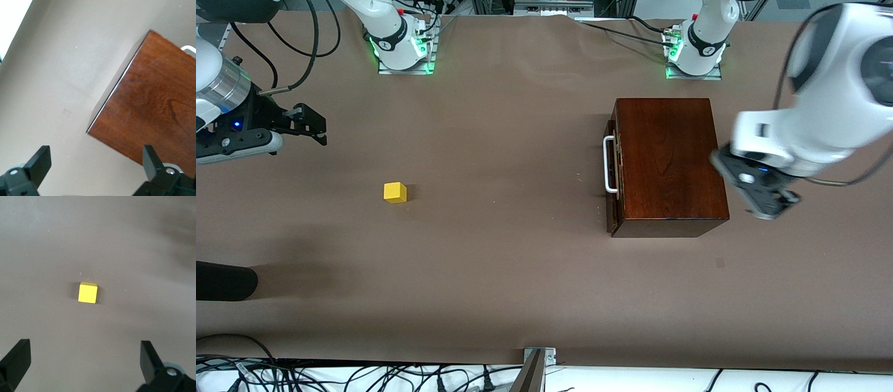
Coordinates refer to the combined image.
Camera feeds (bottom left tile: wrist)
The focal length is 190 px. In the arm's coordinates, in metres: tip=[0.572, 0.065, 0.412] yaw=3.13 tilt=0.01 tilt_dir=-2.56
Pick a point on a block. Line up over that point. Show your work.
Block: pixel (87, 292)
Where the gripper would land: (93, 281)
Error right in the picture ≈ -0.017 m
Error up in the picture ≈ -0.027 m
Picture right, in the arm's axes = (cos(yaw), sin(yaw)) = (cos(3.13), sin(3.13)) = (-1.000, 0.012)
Picture up, in the arm's axes = (-sin(yaw), cos(yaw)) = (-0.012, -1.000)
Move = error right × picture right + error up × picture up = -0.017 × (-1.000, 0.012) + (-0.027) × (-0.012, -1.000) = (0.017, 0.027) m
New position = tip + move = (0.572, 0.065) + (0.017, 0.027) = (0.589, 0.092) m
Distance to move = √(0.017² + 0.027²) = 0.032 m
Lined up already (within 0.02 m)? 0.032 ≥ 0.02, so no
